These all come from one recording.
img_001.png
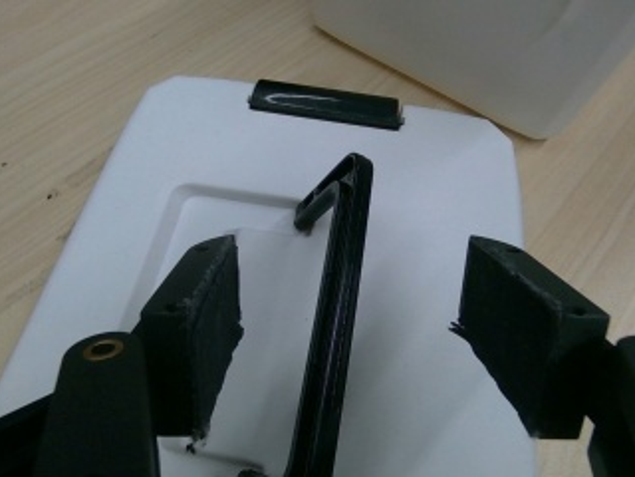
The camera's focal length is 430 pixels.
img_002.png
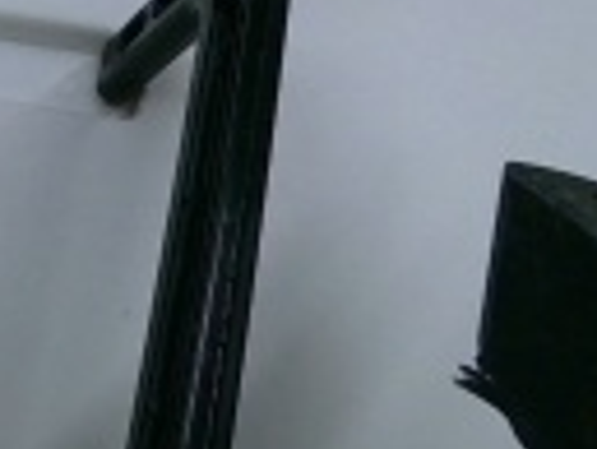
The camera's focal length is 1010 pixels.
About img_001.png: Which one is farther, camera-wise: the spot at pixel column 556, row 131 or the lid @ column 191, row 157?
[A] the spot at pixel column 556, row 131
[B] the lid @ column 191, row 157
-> [A] the spot at pixel column 556, row 131
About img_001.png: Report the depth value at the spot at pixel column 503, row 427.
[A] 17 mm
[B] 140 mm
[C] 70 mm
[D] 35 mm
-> [B] 140 mm
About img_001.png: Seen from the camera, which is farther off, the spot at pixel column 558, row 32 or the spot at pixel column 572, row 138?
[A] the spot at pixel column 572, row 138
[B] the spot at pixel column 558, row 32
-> [A] the spot at pixel column 572, row 138
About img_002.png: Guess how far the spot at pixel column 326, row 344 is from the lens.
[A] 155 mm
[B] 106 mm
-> [A] 155 mm
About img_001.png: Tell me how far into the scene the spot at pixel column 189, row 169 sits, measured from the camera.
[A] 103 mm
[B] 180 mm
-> [B] 180 mm
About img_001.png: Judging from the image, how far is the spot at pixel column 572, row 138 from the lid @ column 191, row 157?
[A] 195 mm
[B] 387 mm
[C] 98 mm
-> [A] 195 mm
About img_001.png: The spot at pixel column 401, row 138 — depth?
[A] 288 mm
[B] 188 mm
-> [B] 188 mm
